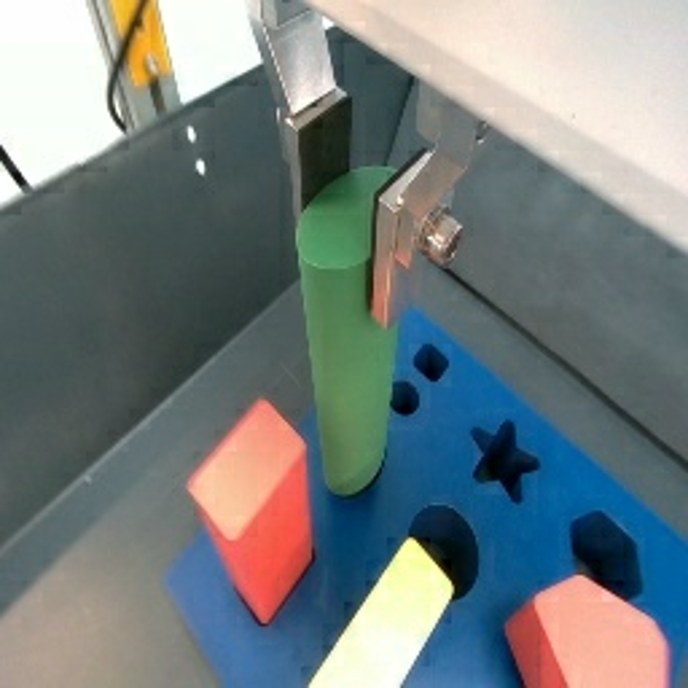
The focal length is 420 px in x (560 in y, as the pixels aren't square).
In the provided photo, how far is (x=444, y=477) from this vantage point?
10.68 inches

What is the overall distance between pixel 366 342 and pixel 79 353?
0.23 metres

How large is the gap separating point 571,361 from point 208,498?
0.34 m

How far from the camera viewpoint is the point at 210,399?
35.5 cm

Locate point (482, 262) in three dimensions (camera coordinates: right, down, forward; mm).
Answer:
(143, -60, 409)

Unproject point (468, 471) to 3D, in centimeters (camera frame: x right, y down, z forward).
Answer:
(8.7, 6.3, 27.3)

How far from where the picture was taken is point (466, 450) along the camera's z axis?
0.28 meters

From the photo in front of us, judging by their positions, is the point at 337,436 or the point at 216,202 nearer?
the point at 337,436

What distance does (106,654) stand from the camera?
26.3 centimetres

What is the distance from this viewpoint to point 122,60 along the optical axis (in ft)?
0.97

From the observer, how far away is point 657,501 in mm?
318

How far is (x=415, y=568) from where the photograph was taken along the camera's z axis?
0.476 feet

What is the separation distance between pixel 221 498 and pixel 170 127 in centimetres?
22.3

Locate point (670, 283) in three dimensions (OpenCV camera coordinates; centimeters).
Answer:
(26.7, -3.6, 33.2)

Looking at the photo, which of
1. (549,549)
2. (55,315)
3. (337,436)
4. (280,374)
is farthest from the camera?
(280,374)

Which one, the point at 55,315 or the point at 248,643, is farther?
the point at 55,315

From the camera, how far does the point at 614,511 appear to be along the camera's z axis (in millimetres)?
262

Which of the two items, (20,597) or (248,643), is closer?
(248,643)

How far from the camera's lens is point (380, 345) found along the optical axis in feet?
0.54

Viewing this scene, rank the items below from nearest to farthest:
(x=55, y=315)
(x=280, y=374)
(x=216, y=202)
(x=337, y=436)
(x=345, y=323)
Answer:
(x=345, y=323) → (x=337, y=436) → (x=55, y=315) → (x=216, y=202) → (x=280, y=374)

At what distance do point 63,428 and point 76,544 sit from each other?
6.2cm

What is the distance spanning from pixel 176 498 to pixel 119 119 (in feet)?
0.78

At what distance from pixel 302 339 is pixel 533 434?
20.0 centimetres
